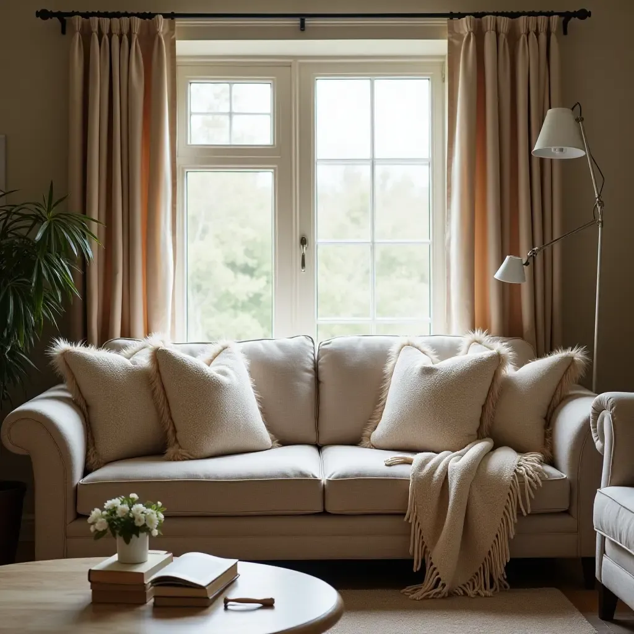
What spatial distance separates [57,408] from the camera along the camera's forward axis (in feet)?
8.97

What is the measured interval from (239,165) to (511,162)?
1364mm

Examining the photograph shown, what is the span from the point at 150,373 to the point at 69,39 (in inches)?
70.8

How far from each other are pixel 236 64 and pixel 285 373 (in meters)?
1.67

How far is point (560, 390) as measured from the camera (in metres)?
2.92

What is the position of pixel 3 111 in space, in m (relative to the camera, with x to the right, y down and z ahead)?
(-1.54, -1.01, 3.63)

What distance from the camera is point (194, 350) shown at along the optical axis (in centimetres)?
335

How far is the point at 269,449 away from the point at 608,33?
2.63 meters

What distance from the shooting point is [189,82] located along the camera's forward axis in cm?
383

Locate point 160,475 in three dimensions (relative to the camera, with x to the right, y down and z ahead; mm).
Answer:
(-563, 570, 2664)

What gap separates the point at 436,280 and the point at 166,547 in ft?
6.39

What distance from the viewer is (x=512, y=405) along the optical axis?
9.68ft

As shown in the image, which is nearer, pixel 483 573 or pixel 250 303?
pixel 483 573

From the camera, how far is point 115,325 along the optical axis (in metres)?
3.50

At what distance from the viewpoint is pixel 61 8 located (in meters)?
3.62

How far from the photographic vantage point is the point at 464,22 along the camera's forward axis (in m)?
3.58

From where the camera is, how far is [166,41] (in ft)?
11.8

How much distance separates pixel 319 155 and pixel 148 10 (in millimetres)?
1096

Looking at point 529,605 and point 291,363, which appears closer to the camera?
point 529,605

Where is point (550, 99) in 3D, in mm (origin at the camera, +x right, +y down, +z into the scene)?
(1132, -1051, 3582)

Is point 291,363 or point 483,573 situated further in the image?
point 291,363
